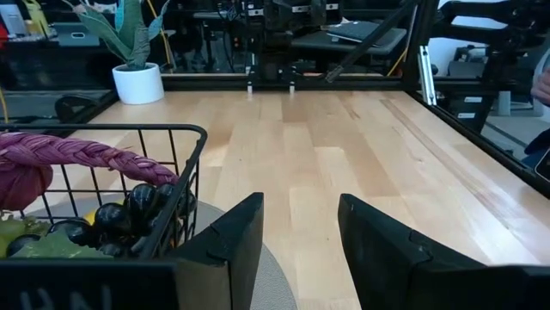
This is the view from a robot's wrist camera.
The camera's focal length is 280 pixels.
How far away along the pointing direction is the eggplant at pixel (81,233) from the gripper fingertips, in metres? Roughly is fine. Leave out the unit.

0.05

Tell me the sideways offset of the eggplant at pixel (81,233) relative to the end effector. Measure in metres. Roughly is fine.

0.13 to the left

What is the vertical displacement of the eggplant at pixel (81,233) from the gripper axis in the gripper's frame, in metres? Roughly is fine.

0.05 down

